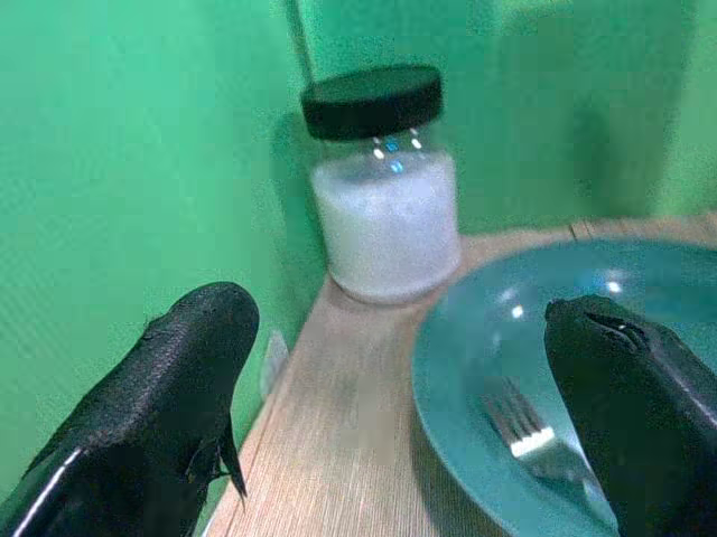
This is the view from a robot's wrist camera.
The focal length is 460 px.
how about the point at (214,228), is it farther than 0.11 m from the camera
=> yes
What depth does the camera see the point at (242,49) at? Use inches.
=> The depth is 10.9 in.
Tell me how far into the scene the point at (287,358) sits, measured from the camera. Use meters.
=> 0.306 m or so.
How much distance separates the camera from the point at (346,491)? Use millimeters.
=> Roughly 228 mm from the viewpoint.
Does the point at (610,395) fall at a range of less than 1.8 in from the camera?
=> no
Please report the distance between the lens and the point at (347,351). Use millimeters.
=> Roughly 306 mm.
